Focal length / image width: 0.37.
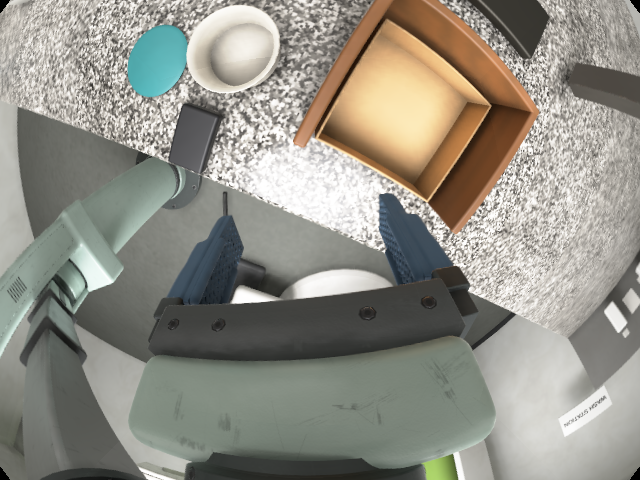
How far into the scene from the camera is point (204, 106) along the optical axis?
10.20 inches

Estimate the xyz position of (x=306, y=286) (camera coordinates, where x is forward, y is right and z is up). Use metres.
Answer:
(1.664, -0.096, -0.332)

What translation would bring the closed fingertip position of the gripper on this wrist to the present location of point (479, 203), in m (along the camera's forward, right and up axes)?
(0.058, 0.180, 0.027)

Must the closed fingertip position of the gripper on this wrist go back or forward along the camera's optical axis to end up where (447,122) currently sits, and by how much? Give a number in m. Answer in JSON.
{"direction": "forward", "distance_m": 0.108}

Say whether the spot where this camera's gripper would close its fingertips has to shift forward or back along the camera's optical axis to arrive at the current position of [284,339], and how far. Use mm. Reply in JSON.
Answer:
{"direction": "back", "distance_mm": 96}

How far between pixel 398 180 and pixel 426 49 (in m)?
0.161

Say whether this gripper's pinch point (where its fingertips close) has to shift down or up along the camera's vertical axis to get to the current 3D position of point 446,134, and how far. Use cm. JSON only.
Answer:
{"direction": "up", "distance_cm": 13.4}

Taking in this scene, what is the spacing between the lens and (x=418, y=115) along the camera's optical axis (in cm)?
25.8

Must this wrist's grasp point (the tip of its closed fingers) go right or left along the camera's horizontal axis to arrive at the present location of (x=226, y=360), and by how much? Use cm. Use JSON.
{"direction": "left", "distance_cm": 1.7}

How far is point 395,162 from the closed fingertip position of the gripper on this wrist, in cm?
20.3

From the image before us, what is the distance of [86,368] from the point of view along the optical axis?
2.029m

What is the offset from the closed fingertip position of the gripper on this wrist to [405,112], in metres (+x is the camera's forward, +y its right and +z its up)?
(0.104, 0.117, 0.150)

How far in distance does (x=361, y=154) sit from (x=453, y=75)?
0.516 ft

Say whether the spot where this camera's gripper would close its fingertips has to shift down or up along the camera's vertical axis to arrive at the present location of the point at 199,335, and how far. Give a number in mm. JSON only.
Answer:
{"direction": "down", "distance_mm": 40}

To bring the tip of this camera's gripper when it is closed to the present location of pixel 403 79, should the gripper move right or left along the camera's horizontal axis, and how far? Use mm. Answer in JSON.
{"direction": "right", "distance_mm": 112}

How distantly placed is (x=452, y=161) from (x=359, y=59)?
0.528 ft

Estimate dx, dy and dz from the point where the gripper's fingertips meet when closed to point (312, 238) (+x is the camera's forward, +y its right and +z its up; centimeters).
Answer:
(134.6, -3.9, -0.2)

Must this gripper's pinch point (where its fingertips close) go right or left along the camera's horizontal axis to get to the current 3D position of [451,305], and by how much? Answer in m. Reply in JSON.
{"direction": "right", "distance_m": 0.045}

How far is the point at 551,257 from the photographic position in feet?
1.474

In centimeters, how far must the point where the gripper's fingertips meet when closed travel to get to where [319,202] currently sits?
20.3
